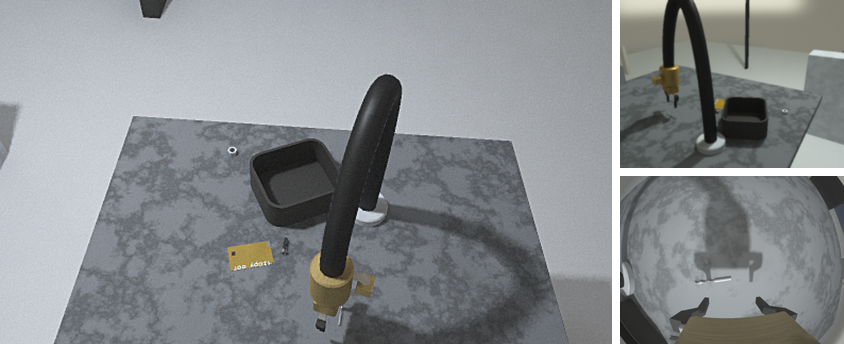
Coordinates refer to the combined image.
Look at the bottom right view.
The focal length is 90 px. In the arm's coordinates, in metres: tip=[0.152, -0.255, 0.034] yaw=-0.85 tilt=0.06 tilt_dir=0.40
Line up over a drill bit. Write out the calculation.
Drill bit: pixel (714, 281)
Going straight down, the gripper lands at: (730, 292)
Offset right in the picture ≈ -0.026 m
Offset up in the picture ≈ 0.022 m
Picture right, in the arm's axes = (cos(yaw), sin(yaw)) = (cos(-0.85), sin(-0.85)) = (0.660, -0.751)
Picture up, in the arm's axes = (-sin(yaw), cos(yaw)) = (0.751, 0.660)
Move = offset right × picture right + offset up × picture up = -0.026 × (0.660, -0.751) + 0.022 × (0.751, 0.660) = (-0.001, 0.034) m
Target = tip + move = (0.152, -0.255) + (-0.001, 0.034) = (0.151, -0.221) m
Length of the move = √((-0.001)² + 0.034²) = 0.034 m
Lined up to begin with (within 0.02 m)? 0.034 ≥ 0.02, so no
